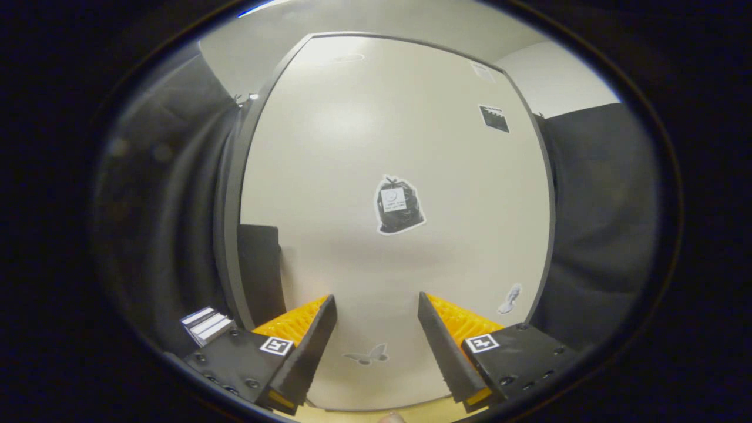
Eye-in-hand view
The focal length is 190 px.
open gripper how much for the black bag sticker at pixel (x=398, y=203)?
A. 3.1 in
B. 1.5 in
B. 1.5 in
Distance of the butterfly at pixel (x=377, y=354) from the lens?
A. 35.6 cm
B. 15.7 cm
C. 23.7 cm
B. 15.7 cm
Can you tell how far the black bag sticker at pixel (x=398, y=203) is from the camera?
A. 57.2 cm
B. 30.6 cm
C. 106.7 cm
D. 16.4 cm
D. 16.4 cm
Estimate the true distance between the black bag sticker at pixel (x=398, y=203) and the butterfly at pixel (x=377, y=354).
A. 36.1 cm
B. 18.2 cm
B. 18.2 cm
